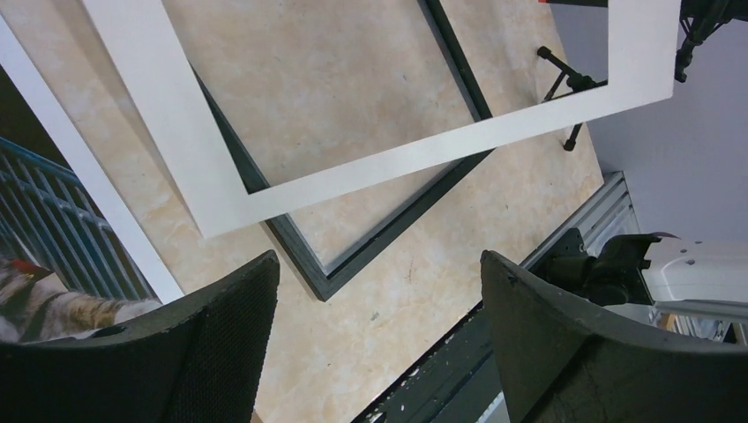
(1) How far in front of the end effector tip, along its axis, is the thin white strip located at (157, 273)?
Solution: About 7cm
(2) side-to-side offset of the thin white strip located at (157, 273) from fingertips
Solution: Left 18cm
